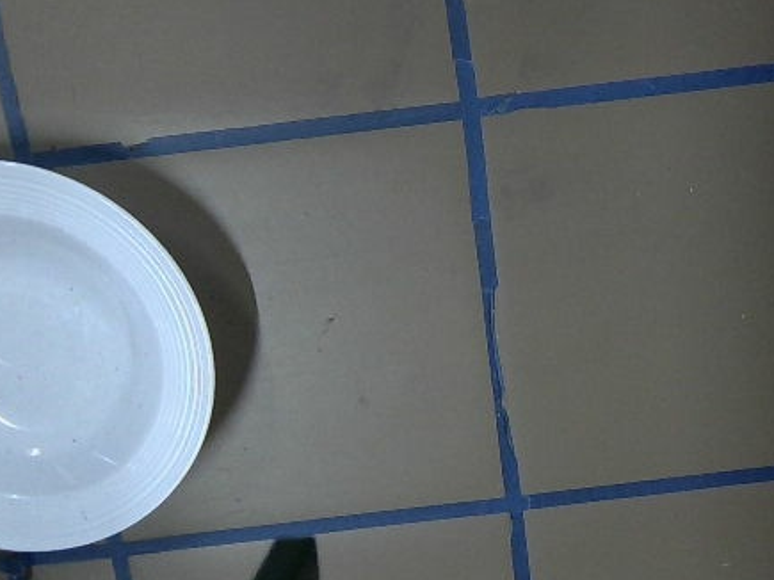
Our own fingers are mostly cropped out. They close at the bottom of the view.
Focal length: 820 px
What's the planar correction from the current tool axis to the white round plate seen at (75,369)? Left: 25.8 centimetres; down: 3.7 centimetres.
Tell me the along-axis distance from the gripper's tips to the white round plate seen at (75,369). 30.9 centimetres.
